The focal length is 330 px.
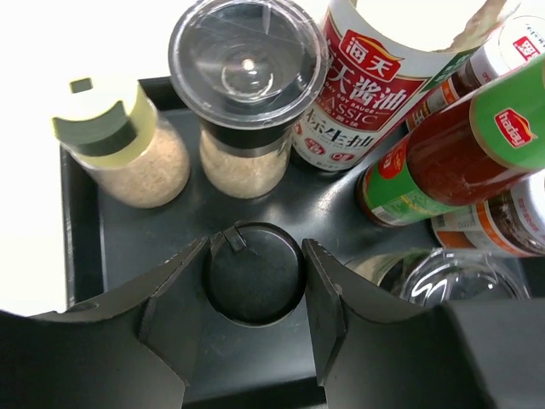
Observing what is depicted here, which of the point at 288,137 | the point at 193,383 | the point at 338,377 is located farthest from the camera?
the point at 193,383

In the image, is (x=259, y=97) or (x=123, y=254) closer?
(x=259, y=97)

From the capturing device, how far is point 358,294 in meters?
0.083

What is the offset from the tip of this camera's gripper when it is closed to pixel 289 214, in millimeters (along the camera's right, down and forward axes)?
(22, -13, 103)

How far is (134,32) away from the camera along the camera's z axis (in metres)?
0.273

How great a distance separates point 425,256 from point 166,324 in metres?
0.114

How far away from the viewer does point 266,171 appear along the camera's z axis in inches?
8.24

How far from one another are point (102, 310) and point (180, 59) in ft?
0.326

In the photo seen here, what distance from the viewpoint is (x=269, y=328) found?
0.235 metres

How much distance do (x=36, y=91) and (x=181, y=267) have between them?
24.0 centimetres

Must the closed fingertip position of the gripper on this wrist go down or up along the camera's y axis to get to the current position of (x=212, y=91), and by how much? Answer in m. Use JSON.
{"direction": "up", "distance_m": 0.062}

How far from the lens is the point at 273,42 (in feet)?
0.435

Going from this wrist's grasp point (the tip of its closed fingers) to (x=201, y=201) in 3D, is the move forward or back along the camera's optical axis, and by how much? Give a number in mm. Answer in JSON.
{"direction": "forward", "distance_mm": 100}

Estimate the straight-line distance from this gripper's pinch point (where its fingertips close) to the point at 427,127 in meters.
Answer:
0.105

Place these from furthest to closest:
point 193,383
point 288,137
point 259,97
point 193,383, point 288,137, point 259,97

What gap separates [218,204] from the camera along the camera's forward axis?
250 millimetres

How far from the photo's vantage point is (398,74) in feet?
0.419

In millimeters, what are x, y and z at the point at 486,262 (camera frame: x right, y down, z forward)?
(96, 23, 143)

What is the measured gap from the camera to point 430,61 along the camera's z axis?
118 mm

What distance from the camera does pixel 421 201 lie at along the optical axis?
187mm

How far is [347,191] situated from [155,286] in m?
0.197

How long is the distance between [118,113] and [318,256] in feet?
0.350

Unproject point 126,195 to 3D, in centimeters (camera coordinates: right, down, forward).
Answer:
(-9.1, -0.9, 21.6)

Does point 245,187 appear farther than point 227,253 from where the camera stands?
Yes

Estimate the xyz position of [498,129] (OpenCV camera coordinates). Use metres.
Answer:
(0.089, -0.031, 0.126)

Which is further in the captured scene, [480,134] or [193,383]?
[193,383]

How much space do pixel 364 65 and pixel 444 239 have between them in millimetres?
169
